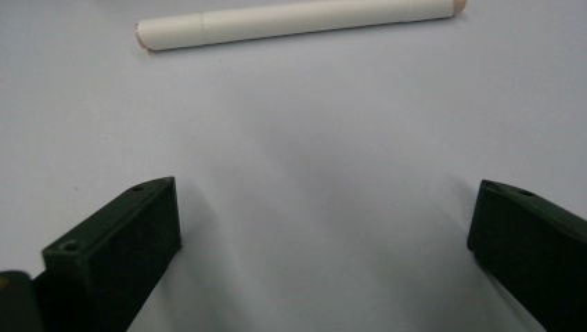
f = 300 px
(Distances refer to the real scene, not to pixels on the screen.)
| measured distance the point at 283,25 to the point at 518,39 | 11cm |
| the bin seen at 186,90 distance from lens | Not in the image |
